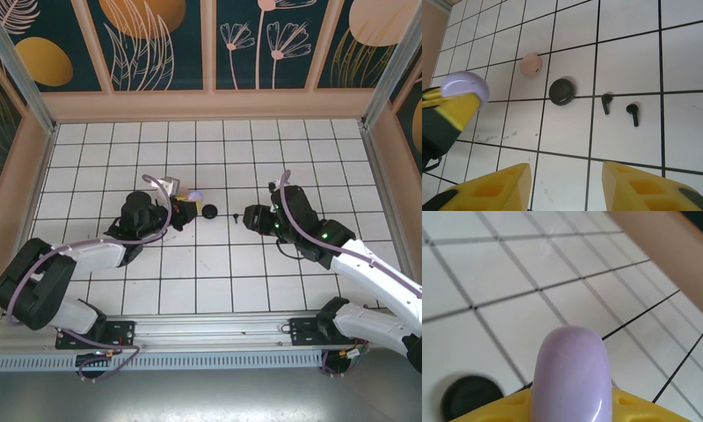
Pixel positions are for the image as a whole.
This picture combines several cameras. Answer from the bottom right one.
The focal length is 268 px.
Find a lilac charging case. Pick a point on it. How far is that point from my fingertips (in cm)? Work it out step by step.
Where the fingertips would meet: at (571, 402), depth ≈ 9.4 cm
Lilac charging case: at (570, 397), depth ≈ 6.2 cm
Ahead = object depth − fingertip depth = 6.2 − 9.4 = -3.2 cm
Right of the fingertips ≈ -0.1 cm
Down from the fingertips ≈ -1.3 cm
Straight-line distance = √(ahead² + right² + down²) = √((-3.2)² + (-0.1)² + (-1.3)²) = 3.5 cm
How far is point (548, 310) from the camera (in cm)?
34.0
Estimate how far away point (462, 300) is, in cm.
28.0
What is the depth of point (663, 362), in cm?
39.9
